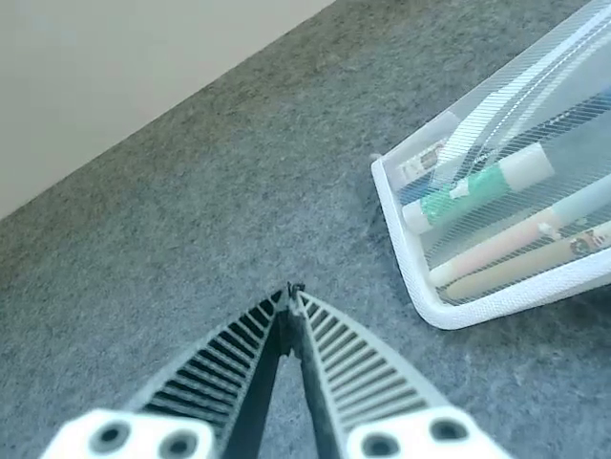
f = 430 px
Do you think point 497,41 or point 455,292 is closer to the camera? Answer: point 455,292
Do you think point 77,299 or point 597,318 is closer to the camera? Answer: point 597,318
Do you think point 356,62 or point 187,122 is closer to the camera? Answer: point 356,62
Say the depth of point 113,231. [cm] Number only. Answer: 40.4
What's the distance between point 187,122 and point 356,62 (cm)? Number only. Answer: 18.4
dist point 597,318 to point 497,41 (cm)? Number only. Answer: 22.3
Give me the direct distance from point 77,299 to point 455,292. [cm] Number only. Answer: 31.2
